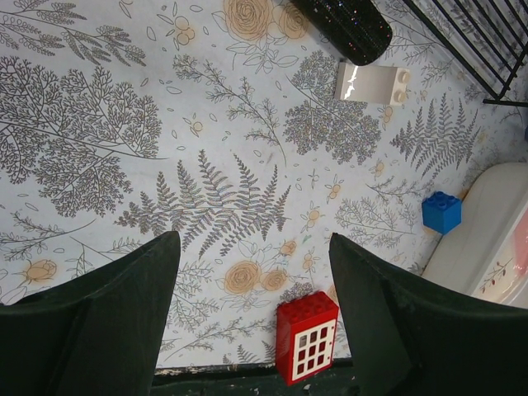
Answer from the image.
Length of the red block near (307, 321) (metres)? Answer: 0.102 metres
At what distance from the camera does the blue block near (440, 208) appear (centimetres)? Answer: 39.4 centimetres
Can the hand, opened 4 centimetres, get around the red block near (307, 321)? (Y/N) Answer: N
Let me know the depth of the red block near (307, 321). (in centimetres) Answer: 35.1 centimetres
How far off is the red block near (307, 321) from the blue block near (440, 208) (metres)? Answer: 0.214 metres
